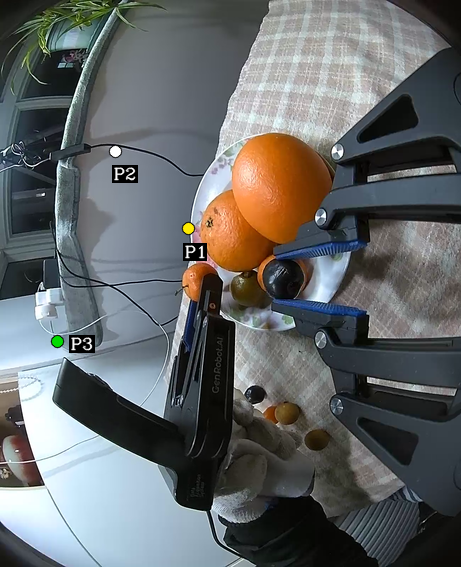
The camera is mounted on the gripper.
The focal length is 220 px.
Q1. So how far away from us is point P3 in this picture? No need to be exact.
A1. 45 cm

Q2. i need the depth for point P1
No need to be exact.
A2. 48 cm

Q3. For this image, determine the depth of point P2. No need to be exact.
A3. 28 cm

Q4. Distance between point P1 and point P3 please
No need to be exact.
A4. 47 cm

